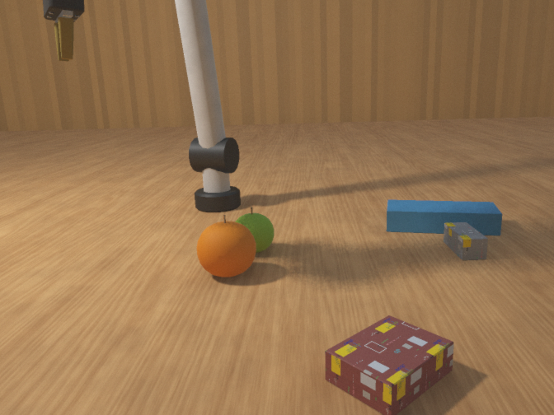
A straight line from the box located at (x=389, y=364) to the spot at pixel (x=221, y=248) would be 26.5 cm long.
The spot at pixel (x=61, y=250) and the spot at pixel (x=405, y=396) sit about 56.6 cm from each other.
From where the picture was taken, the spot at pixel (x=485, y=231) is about 69.9 cm away.
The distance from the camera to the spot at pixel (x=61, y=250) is 71.6 cm.
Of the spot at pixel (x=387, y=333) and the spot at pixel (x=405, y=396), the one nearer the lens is the spot at pixel (x=405, y=396).
